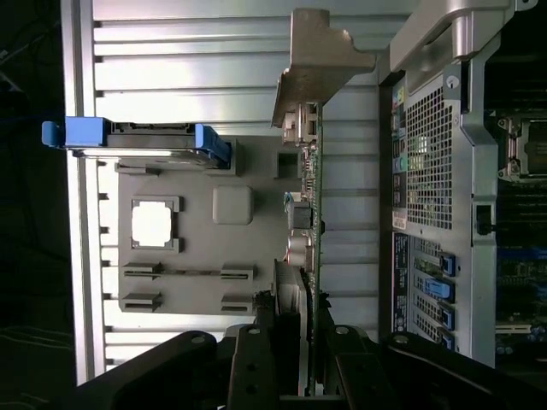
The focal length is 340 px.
> Work out whether the surface at column 531, row 168 or the surface at column 464, row 22 is the more distant one.
the surface at column 531, row 168
> Work out whether the surface at column 219, row 118 or the surface at column 61, row 176 is the more distant one.
the surface at column 61, row 176
> Please report the distance between the lens and the surface at column 361, row 231.
0.387 meters
> What is the depth value of the surface at column 542, row 266?
0.369 meters
> What is the depth value of the surface at column 344, row 137?
0.382 meters
> I want to know how far the surface at column 542, row 266 is from the surface at column 344, row 137.
0.262 meters
> The surface at column 361, row 231 to the surface at column 219, row 118, how far?
0.209 meters
